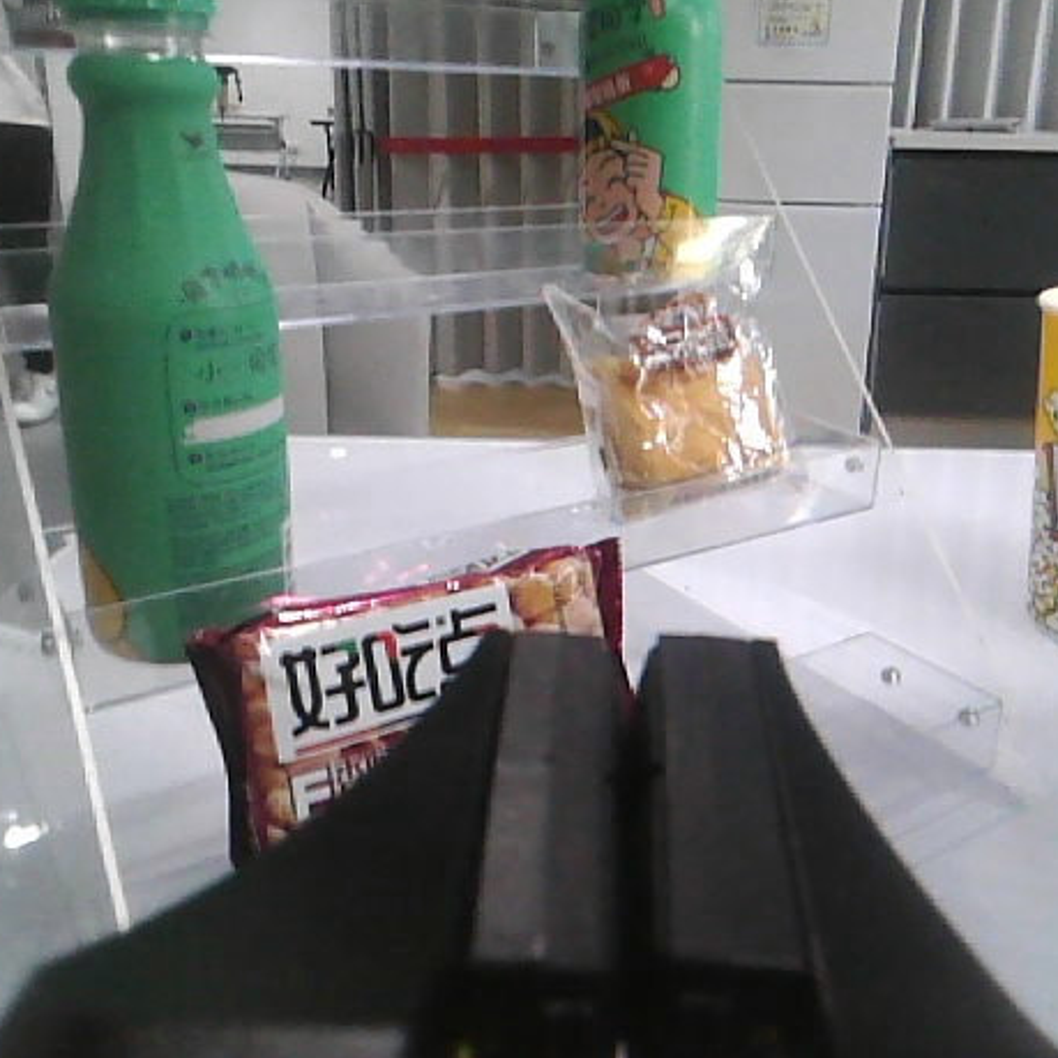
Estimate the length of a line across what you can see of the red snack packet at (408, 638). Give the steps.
Actual size ≈ 12.5 cm
Opposite edges: (221, 746), (571, 546)
Size in pixels = √((571 - 221)² + (746 - 546)²) = 403 px
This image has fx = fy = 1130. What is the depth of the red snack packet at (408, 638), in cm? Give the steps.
Distance from the camera = focal length · actual size / size in pixels = 1130 · 12.5 / 403 = 35.0 cm
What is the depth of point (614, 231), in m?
0.50
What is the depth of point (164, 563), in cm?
34.5
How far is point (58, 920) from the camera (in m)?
0.39
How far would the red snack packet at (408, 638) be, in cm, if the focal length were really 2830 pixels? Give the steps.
Distance from the camera = focal length · actual size / size in pixels = 2830 · 12.5 / 403 = 87.8 cm
